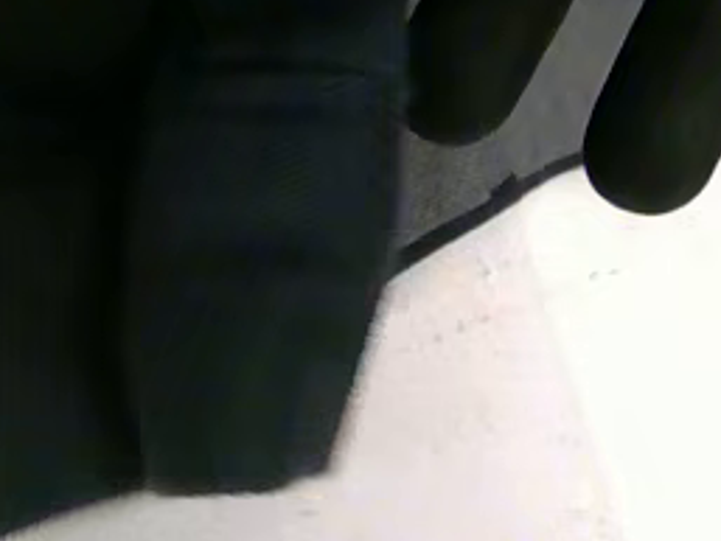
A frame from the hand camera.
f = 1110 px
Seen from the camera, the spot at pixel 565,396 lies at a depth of 22.6 cm.
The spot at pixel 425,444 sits 20.3 cm from the camera.
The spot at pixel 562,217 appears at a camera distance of 23.3 cm.
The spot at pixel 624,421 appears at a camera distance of 23.6 cm.
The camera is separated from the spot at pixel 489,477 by 21.1 cm.
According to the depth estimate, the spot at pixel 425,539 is 20.0 cm from the camera.
